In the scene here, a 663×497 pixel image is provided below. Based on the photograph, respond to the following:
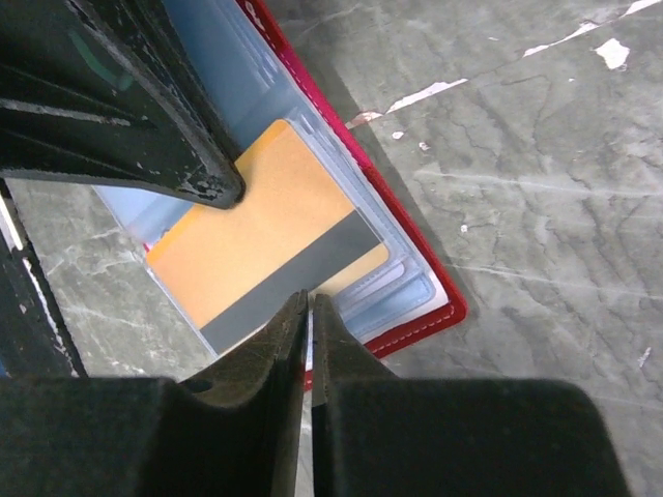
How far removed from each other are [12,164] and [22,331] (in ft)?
0.55

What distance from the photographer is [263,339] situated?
10.1cm

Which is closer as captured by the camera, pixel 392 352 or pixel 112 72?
pixel 112 72

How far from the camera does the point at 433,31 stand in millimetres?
132

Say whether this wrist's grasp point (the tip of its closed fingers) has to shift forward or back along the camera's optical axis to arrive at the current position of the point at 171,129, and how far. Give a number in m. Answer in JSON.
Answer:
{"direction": "back", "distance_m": 0.027}

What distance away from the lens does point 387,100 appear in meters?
0.14

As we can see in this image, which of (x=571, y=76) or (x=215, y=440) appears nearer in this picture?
(x=215, y=440)

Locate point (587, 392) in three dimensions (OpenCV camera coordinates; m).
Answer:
(0.080, 0.045, 0.141)

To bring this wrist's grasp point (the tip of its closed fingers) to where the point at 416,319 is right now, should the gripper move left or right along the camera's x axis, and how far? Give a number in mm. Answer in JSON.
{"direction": "right", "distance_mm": 35}

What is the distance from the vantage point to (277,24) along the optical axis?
144mm

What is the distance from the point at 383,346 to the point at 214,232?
7.1cm

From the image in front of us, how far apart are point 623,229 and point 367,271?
0.242ft

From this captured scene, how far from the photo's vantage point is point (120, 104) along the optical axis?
0.12 metres

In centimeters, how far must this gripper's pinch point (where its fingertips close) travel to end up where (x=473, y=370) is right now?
6.0

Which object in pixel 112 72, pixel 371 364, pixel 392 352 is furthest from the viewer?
pixel 392 352

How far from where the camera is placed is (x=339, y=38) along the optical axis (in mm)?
142

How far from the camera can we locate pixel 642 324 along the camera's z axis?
0.13 meters

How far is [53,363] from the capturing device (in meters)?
0.24

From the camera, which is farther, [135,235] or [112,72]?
[135,235]

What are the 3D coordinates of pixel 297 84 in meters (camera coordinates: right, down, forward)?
(-0.010, -0.049, 0.134)

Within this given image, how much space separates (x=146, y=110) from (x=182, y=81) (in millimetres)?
13

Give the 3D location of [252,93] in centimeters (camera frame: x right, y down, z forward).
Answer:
(-2.4, -4.7, 13.6)

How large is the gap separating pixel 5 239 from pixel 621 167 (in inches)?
10.72

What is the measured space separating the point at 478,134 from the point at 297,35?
67 mm

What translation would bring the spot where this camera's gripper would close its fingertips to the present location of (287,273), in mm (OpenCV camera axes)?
(-8, -9, 5)

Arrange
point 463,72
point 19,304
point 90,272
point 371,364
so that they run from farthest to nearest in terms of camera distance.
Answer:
point 19,304 > point 90,272 > point 463,72 > point 371,364

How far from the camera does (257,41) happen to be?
0.13 meters
